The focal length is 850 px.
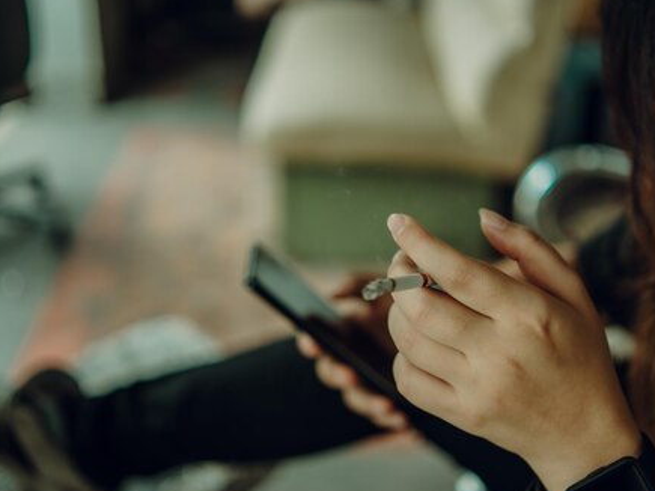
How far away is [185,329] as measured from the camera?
185cm

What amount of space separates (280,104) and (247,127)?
0.11m

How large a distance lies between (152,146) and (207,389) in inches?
81.0

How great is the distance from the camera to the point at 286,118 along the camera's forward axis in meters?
2.03

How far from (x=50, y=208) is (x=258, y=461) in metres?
1.61

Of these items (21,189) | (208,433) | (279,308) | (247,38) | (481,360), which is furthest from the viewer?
(247,38)

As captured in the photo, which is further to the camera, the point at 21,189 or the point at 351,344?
the point at 21,189

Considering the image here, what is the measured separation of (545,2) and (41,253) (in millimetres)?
1421

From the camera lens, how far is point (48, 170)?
2740 mm

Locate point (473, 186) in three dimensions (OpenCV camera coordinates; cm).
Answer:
(37, -15, 211)

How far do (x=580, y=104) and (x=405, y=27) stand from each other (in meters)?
0.63

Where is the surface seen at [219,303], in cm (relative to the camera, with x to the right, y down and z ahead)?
(-26, 14, 205)

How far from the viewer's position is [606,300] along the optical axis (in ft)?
3.47

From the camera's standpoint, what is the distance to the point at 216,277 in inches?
85.1

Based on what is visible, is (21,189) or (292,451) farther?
(21,189)

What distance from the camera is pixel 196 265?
2.22 meters

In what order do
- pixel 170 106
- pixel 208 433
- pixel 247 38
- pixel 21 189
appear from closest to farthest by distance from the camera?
1. pixel 208 433
2. pixel 21 189
3. pixel 170 106
4. pixel 247 38

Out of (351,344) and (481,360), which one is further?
(351,344)

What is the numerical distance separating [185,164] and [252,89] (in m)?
0.79

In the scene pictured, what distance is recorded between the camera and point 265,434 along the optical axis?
3.27 ft

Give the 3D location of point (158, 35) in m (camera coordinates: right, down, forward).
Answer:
(-0.81, -1.01, 4.09)

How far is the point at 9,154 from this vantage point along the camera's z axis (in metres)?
2.84

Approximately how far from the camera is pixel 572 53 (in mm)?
2633
